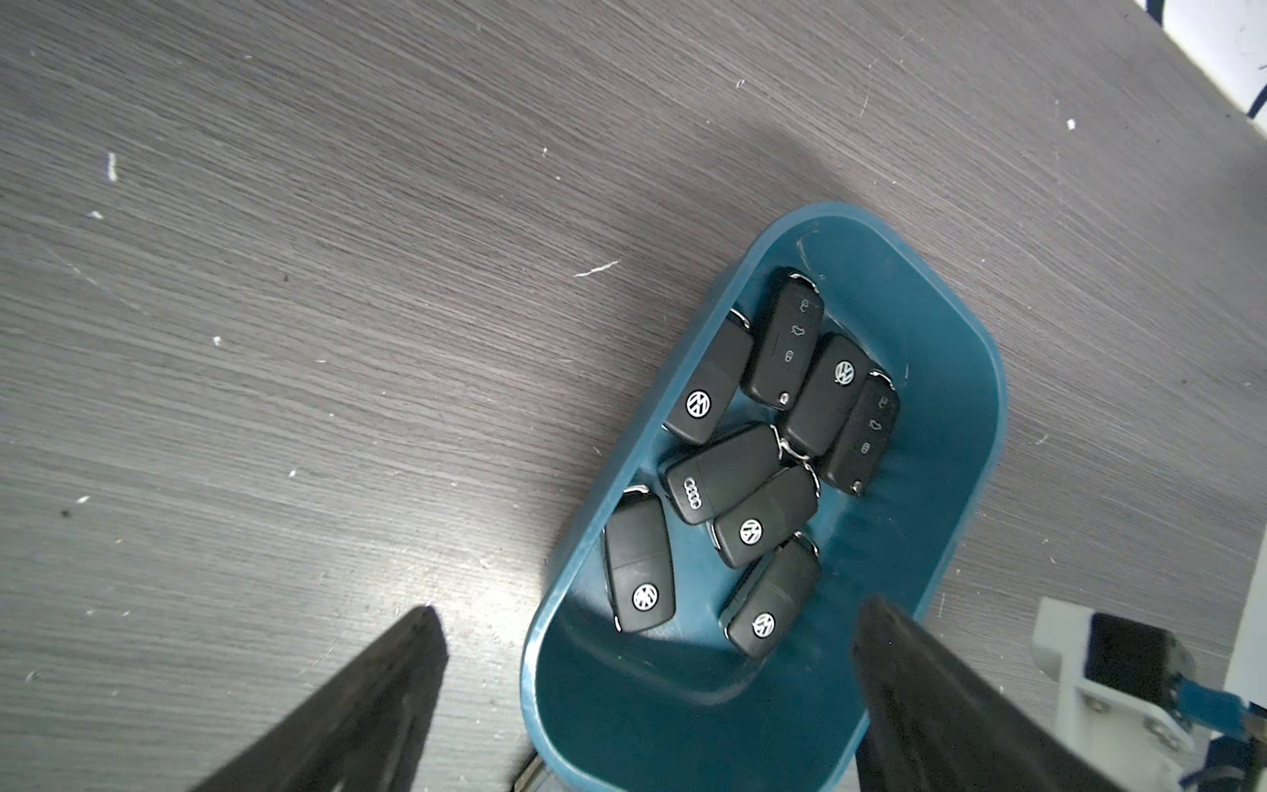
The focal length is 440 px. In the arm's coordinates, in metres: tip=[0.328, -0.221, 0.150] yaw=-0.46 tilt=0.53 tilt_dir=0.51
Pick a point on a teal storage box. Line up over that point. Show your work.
Teal storage box: pixel (653, 711)
Where the gripper would land: (582, 527)
Gap right in the image ≈ 0.045 m
Gap up in the image ≈ -0.111 m
Image right, in the arm's axes = (cos(yaw), sin(yaw)) = (cos(-0.46), sin(-0.46)) = (0.896, -0.444)
Image up, in the arm's axes = (-sin(yaw), cos(yaw)) = (0.444, 0.896)
Move = gap right × image right + gap up × image up = 0.045 × (0.896, -0.444) + (-0.111) × (0.444, 0.896) = (-0.009, -0.119) m
Goal = tip + move = (0.328, -0.221) + (-0.009, -0.119) = (0.319, -0.340) m
Length of the move = √((-0.009)² + (-0.119)²) = 0.119 m
Lined up before moving (within 0.02 m)? 0.119 ≥ 0.02, so no
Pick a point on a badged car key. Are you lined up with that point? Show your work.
Badged car key: pixel (714, 476)
Where the gripper would land: (582, 527)
Gap right in the image ≈ 0.075 m
Gap up in the image ≈ 0.002 m
Image right, in the arm's axes = (cos(yaw), sin(yaw)) = (cos(-0.46), sin(-0.46)) = (0.896, -0.444)
Image up, in the arm's axes = (-sin(yaw), cos(yaw)) = (0.444, 0.896)
Move = gap right × image right + gap up × image up = 0.075 × (0.896, -0.444) + 0.002 × (0.444, 0.896) = (0.068, -0.032) m
Goal = tip + move = (0.328, -0.221) + (0.068, -0.032) = (0.396, -0.253) m
Length of the move = √(0.068² + (-0.032)²) = 0.075 m
Lined up (within 0.02 m)? 0.075 ≥ 0.02, so no
